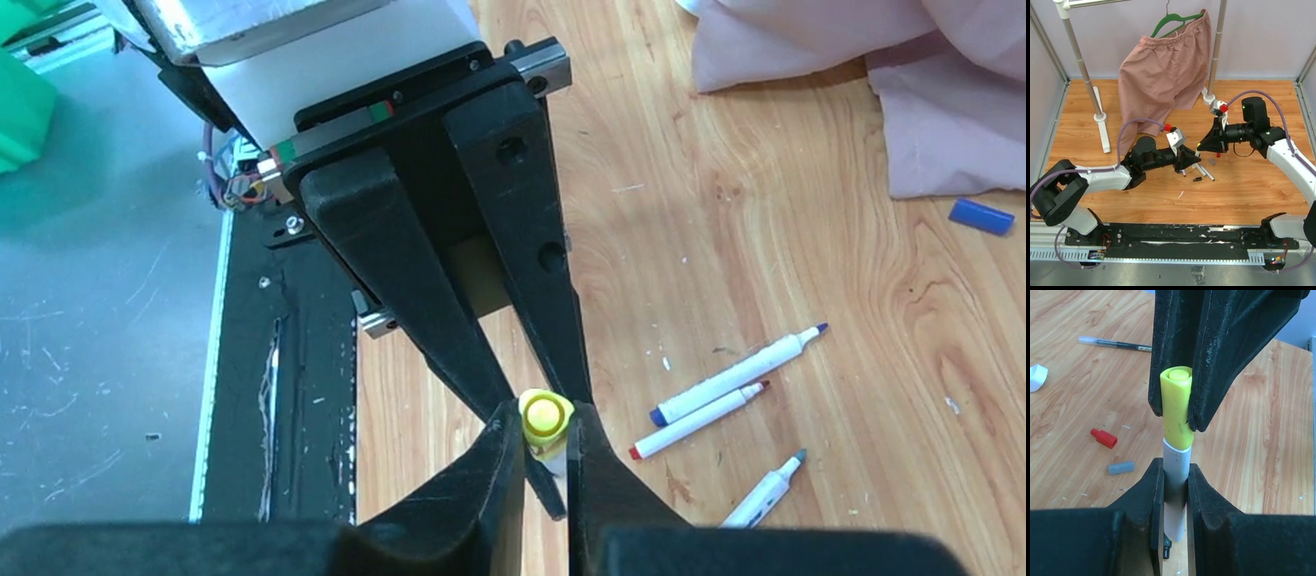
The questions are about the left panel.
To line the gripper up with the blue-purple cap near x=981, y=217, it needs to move 0.233 m right.
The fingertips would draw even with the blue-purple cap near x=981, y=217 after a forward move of 0.193 m.
